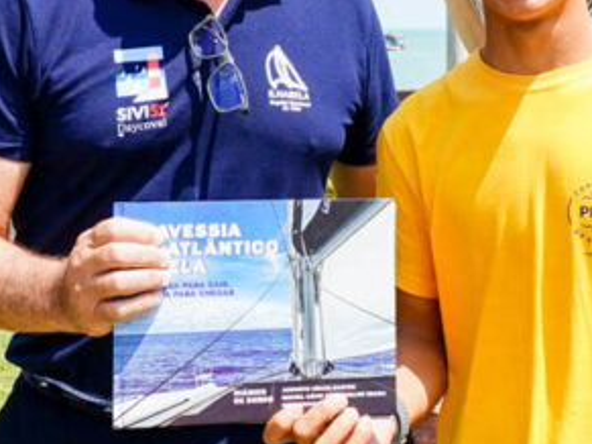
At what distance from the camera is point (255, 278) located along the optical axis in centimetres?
132

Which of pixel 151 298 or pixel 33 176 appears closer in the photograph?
pixel 151 298

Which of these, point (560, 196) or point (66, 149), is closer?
point (560, 196)

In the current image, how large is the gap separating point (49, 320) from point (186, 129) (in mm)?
412

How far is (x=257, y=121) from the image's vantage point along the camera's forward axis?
1733mm

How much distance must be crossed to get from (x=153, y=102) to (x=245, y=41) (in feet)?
0.64

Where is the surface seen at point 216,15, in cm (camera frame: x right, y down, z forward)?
(-13, -35, 175)

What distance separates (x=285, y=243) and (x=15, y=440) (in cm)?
81

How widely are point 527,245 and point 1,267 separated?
2.42 feet

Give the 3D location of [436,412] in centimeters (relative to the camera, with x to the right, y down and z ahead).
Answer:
(22, 30, 167)

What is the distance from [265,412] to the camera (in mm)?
1359

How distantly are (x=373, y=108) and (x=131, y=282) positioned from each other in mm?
806

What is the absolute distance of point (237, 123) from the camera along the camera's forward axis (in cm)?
172

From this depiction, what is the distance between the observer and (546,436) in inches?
55.9

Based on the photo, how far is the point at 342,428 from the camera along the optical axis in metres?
1.33

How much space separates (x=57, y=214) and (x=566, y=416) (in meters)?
0.87

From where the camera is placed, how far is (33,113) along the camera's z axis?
66.9 inches

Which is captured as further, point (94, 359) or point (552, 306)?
point (94, 359)

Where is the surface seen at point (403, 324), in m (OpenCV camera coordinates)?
(0.16, 0.15, 1.59)

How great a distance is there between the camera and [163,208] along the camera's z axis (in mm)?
1300

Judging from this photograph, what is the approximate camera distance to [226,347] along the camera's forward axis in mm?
1333
